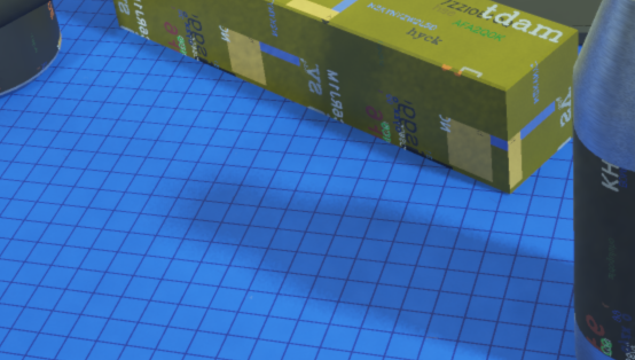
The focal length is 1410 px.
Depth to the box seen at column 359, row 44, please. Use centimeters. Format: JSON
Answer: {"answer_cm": 46.5}
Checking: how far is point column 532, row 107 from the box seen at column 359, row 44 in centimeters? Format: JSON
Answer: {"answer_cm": 6.1}
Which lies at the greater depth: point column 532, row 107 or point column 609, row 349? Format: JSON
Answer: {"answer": "point column 532, row 107"}
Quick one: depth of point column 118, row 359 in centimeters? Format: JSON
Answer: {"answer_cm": 41.8}
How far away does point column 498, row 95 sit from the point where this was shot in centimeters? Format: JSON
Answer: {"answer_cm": 43.3}
